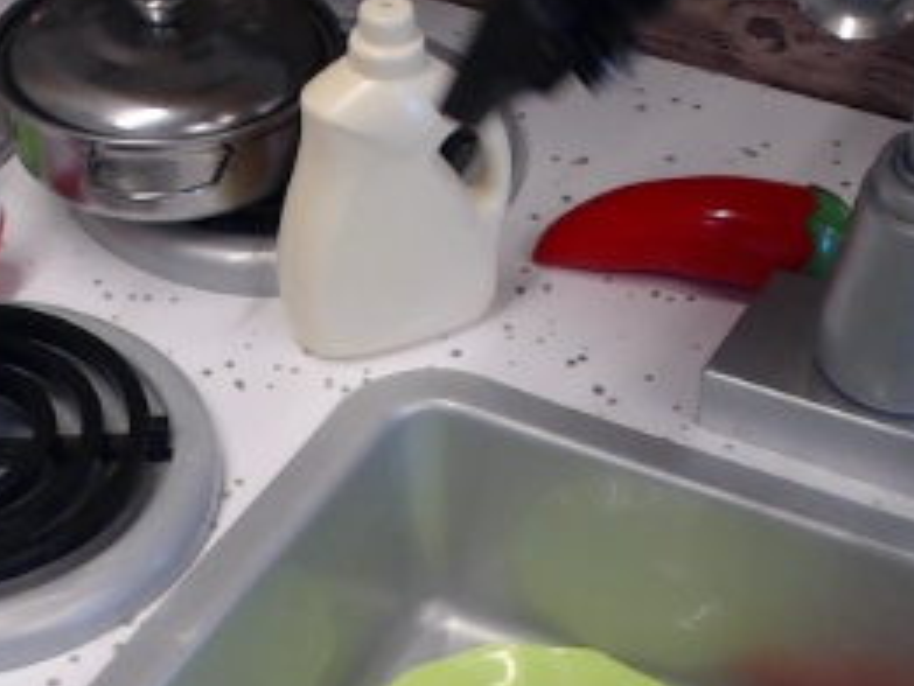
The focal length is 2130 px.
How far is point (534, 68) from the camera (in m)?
0.43
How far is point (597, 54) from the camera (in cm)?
42.0
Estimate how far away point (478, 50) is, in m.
0.44
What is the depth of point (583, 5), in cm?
41.5
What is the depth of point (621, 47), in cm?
42.1
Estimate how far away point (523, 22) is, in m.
0.42
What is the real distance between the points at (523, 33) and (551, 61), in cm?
1.2
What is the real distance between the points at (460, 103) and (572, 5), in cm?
4.6
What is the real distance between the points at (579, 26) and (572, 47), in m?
0.006
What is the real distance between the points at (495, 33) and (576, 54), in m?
0.02
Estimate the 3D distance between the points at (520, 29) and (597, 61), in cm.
1.6
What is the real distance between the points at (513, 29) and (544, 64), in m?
0.01
